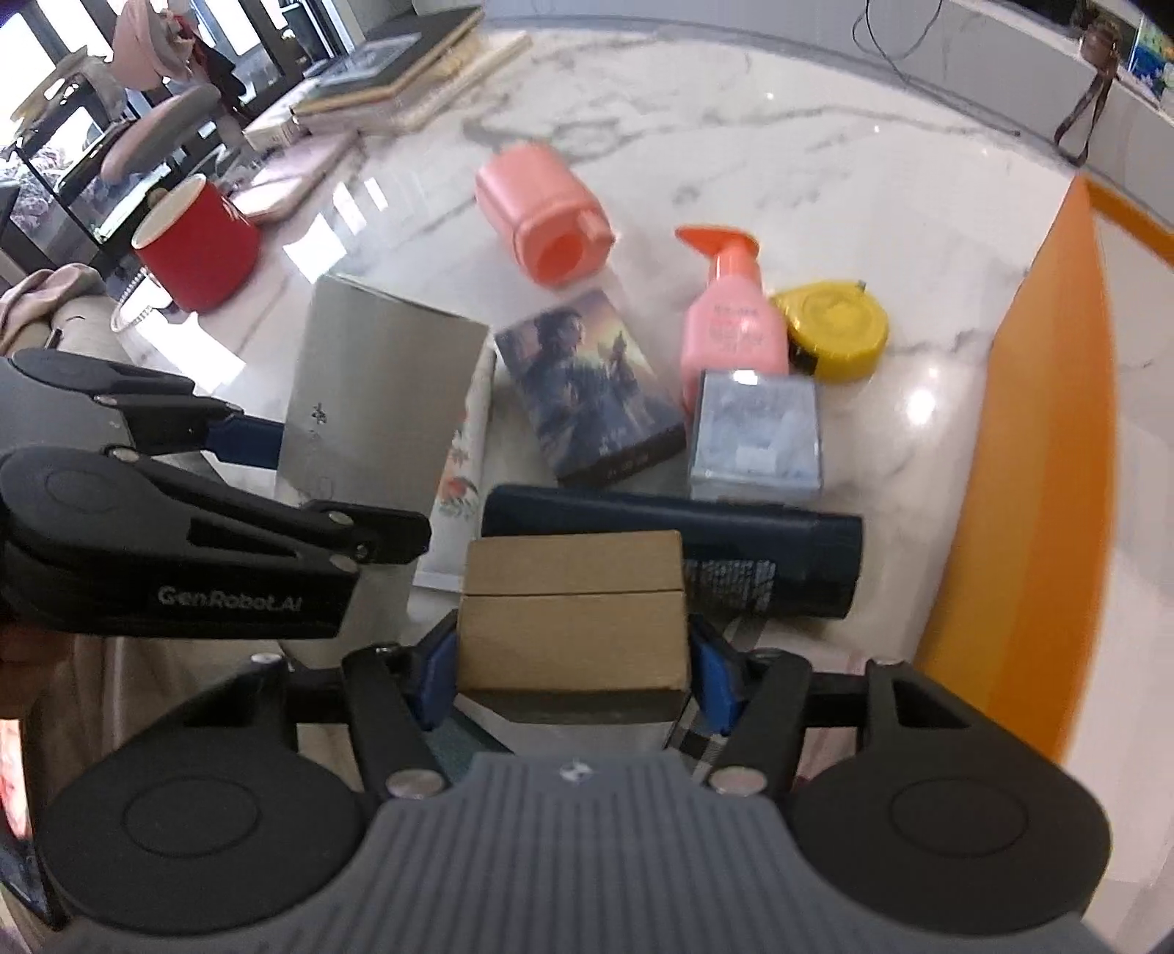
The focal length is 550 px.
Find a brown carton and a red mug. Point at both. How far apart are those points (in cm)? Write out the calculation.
Brown carton: pixel (572, 627), depth ≈ 12.4 cm
Red mug: pixel (197, 246), depth ≈ 31.1 cm
Offset in the image plane ≈ 35.8 cm
Depth offset = 31.1 - 12.4 = 18.7 cm
Total distance = √(offset in the image plane² + depth offset²) = √(35.8² + 18.7²) = 40.4 cm
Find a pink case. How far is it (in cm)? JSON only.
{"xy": [556, 230], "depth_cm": 24.9}
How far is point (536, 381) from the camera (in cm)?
23.4
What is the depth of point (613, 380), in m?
0.226
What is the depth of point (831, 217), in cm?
27.4
